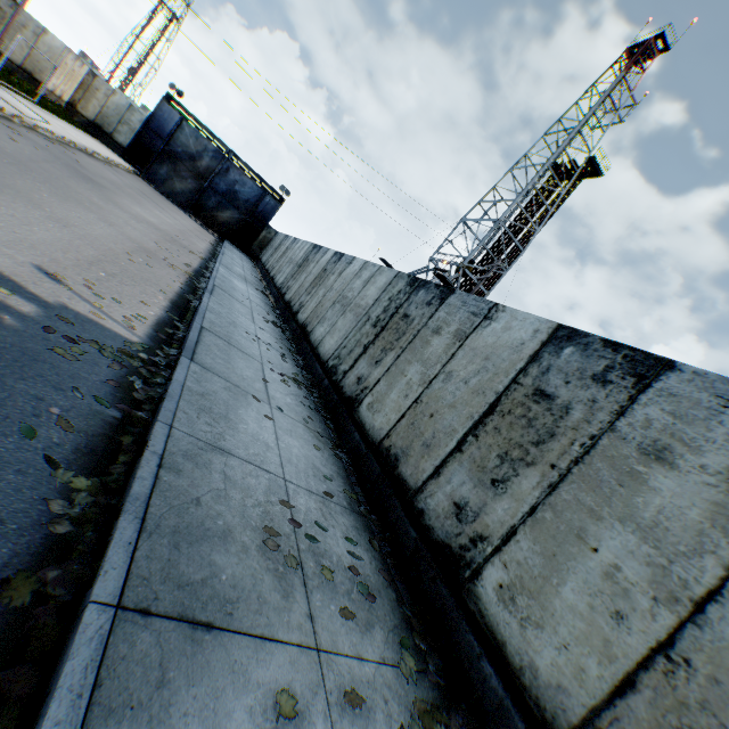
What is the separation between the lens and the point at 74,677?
60.9 inches

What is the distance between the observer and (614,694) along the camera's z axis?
96.2 inches

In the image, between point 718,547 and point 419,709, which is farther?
point 419,709

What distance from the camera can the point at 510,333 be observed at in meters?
4.95

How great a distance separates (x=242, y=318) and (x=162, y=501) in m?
7.56

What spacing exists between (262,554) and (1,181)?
8.27 metres

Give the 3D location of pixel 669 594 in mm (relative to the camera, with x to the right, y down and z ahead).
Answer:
(2100, 1582, 2512)

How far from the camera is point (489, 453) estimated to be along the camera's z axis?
4164 millimetres

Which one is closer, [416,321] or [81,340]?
[81,340]

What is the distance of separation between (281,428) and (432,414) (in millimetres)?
2183

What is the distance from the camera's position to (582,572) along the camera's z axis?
2.93 m

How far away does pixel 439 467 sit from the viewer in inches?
181

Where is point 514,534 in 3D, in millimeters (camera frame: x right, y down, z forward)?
(1429, 1625, 3479)

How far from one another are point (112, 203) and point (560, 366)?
1391 centimetres

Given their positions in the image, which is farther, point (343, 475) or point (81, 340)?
point (343, 475)

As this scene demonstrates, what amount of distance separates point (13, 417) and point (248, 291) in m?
12.8

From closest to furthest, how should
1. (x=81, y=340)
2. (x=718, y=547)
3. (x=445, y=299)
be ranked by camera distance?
(x=718, y=547) < (x=81, y=340) < (x=445, y=299)

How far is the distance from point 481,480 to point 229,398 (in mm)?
3361

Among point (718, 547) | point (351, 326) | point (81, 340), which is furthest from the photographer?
point (351, 326)

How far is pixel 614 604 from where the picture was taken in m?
2.69

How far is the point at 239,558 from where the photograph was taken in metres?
2.71

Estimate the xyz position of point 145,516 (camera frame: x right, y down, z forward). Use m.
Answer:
(-1.48, 1.02, 2.46)

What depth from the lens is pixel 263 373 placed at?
6945 mm
